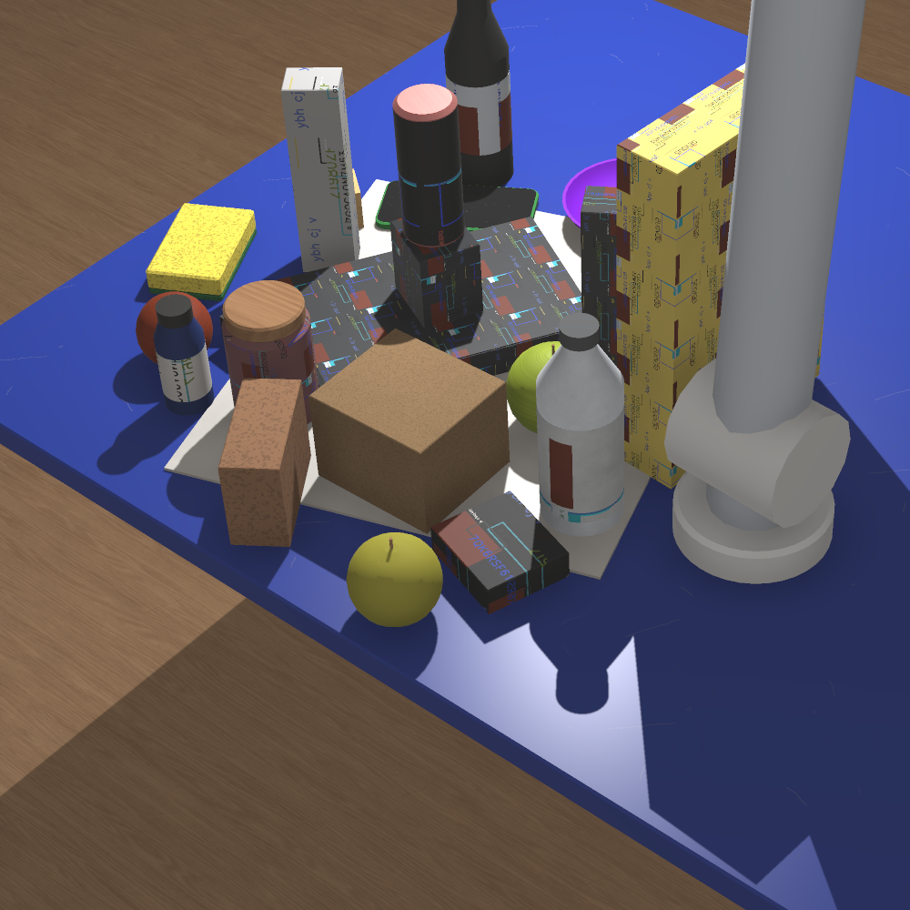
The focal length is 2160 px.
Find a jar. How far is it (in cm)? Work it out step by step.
Pixel: (269, 337)
Edge pixels: (226, 359), (313, 348)
Apparent span = sqrt((313 - 226)^2 + (359 - 348)^2) = 88 px
Physical span: about 7.1 cm
Distance from the camera = focal length * physical span / apparent span = 2160 * 7.1 / 88 = 174.3 cm
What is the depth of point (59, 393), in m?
1.880
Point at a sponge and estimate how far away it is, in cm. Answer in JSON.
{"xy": [202, 251], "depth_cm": 197.9}
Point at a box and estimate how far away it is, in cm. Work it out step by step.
Pixel: (265, 462)
Edge pixels: (261, 545), (267, 378)
Apparent span = sqrt((267 - 261)^2 + (545 - 378)^2) = 167 px
Physical span: about 13.6 cm
Distance from the camera = focal length * physical span / apparent span = 2160 * 13.6 / 167 = 175.9 cm
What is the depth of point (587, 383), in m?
1.620
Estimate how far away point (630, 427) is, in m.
1.743
